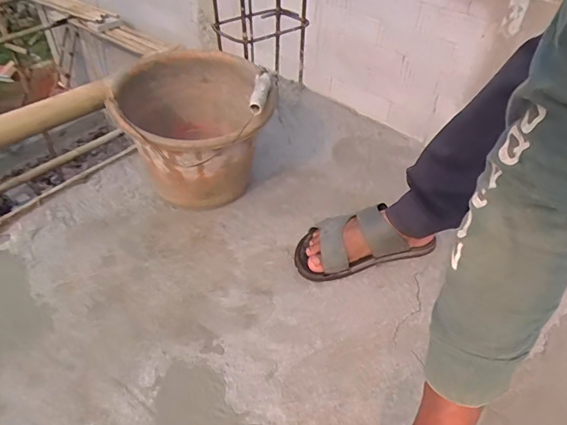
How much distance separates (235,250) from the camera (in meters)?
0.744

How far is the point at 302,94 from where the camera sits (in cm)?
109.2

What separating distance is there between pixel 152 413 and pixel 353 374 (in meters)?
0.270

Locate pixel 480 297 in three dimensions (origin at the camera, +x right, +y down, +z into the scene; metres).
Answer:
(0.149, 0.064, 0.328)

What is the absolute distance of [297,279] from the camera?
27.84 inches

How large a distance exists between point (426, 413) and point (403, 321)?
0.965ft

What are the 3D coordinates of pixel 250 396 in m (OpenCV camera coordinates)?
(-0.044, 0.242, 0.573)

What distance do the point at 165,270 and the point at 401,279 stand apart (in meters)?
0.387

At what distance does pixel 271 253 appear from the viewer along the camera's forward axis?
2.439 ft

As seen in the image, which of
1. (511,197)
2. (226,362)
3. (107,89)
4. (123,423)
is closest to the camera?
(511,197)

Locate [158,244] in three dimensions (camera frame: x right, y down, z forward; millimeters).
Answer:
(-213, 54, 744)

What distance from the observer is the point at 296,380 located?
1.934 feet

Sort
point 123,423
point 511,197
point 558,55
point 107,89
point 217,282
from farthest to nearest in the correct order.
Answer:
point 107,89 > point 217,282 > point 123,423 > point 511,197 > point 558,55

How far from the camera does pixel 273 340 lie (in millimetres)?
632

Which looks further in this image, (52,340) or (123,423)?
(52,340)

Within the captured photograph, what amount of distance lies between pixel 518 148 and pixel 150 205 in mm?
657

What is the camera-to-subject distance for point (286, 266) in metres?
0.723

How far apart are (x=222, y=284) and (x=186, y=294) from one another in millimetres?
57

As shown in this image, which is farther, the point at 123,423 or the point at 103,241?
the point at 103,241

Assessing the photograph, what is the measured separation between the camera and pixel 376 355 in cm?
62.5

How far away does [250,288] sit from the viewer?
2.267 ft

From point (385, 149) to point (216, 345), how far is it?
578mm

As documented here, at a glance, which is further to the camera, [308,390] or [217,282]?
[217,282]
